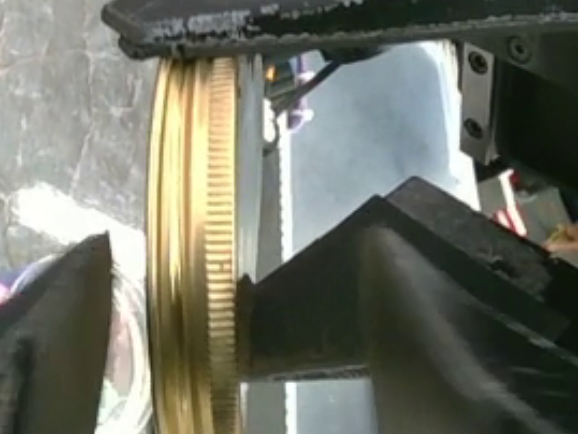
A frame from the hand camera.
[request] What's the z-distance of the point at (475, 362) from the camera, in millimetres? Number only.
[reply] 89
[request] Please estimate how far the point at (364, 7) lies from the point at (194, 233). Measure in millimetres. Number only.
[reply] 42
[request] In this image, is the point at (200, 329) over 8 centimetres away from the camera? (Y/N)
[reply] Y
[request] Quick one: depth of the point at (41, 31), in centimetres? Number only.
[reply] 46.3
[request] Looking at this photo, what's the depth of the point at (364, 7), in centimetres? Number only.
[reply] 12.5
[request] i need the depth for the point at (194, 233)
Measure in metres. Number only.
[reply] 0.116
